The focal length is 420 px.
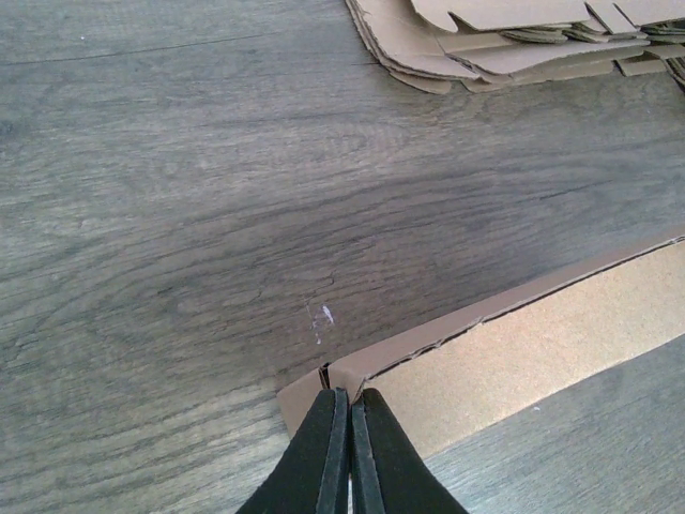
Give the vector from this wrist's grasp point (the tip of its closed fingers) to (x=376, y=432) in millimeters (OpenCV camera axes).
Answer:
(4, -6, -26)

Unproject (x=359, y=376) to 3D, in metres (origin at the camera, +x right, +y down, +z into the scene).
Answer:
(0.003, 0.027, 0.098)

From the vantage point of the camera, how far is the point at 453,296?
27.5 cm

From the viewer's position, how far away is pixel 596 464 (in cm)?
25.6

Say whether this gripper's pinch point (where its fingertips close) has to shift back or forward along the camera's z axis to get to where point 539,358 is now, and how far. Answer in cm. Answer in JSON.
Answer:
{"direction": "forward", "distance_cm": 2.1}

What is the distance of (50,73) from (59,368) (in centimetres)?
19.1

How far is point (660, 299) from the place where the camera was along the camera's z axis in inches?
5.16

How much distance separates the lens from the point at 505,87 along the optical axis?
1.149ft

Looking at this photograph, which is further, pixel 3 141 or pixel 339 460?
pixel 3 141

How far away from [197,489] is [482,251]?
0.224 m

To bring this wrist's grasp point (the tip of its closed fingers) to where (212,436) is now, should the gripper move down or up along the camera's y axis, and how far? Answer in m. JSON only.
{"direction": "down", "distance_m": 0.057}

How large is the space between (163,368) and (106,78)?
0.196 m

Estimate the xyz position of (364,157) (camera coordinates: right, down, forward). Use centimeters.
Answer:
(1.2, -7.3, 29.7)

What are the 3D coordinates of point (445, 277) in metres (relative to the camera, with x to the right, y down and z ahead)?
(0.066, 0.011, 0.278)

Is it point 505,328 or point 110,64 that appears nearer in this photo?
point 505,328

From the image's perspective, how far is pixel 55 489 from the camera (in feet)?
0.643

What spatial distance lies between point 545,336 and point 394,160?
208 millimetres

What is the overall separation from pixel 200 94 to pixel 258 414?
21.4cm

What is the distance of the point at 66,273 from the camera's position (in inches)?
9.04

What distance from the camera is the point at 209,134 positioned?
0.912ft

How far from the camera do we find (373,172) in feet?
0.966

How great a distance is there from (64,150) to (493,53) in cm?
32.2

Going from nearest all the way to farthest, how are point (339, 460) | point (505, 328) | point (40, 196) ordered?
point (339, 460) → point (505, 328) → point (40, 196)

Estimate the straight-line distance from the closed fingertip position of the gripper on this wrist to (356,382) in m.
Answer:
0.007

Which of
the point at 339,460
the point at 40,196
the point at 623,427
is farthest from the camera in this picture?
the point at 623,427

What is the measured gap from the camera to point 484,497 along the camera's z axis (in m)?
0.236

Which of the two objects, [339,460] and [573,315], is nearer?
[339,460]
